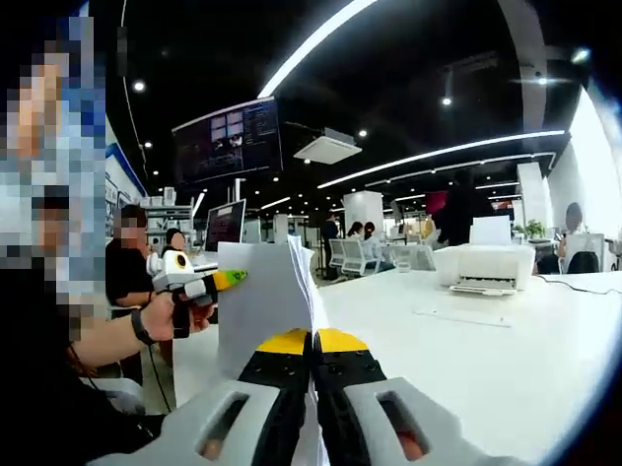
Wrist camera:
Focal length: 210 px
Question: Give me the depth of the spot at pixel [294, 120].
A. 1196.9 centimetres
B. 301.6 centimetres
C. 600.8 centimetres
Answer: B. 301.6 centimetres

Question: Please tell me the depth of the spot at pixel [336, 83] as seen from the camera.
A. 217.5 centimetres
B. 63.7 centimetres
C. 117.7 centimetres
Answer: A. 217.5 centimetres

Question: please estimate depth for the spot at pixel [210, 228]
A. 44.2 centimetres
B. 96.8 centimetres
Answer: B. 96.8 centimetres

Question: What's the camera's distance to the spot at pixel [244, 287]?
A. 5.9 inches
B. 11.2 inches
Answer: B. 11.2 inches

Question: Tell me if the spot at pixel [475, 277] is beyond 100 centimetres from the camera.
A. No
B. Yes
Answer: A. No

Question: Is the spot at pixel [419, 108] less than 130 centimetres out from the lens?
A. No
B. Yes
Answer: A. No

